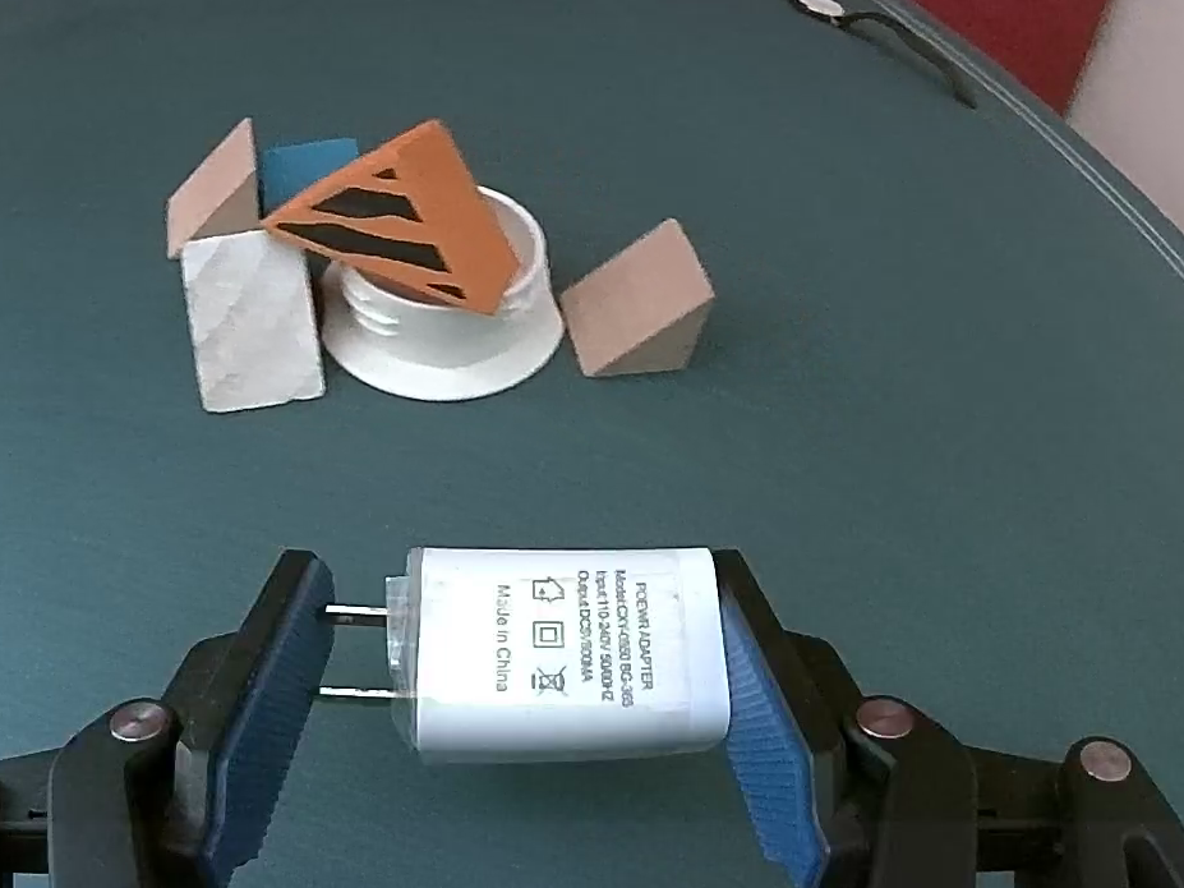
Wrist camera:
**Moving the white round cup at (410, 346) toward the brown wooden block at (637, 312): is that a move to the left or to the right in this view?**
right

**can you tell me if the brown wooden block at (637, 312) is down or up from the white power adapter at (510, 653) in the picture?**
up

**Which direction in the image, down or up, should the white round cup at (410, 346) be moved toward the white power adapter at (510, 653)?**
down

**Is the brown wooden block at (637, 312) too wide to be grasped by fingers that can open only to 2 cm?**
yes

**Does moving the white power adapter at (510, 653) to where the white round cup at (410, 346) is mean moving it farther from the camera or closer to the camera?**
farther

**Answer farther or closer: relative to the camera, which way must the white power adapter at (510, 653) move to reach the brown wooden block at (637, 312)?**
farther

